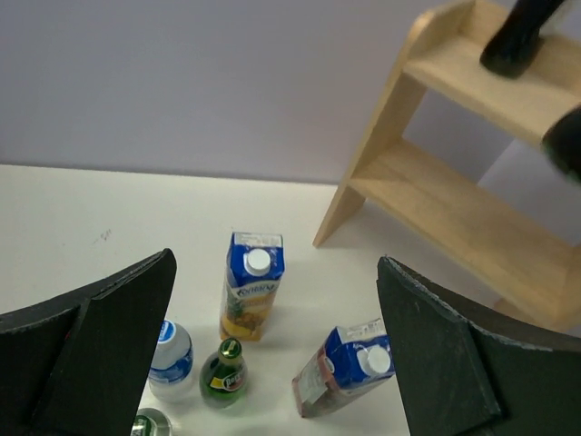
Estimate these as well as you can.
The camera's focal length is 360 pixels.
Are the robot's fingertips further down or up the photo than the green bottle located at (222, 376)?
up

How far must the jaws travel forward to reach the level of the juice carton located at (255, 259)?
16.3 cm

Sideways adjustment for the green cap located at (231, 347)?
6.4 cm to the left

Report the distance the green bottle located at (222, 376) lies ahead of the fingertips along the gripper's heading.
5.1 cm

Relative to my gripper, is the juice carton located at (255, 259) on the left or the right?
left

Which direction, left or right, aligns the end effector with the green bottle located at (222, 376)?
left

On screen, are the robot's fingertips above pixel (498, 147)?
no

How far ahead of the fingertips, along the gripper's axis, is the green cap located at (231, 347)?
6.9 cm

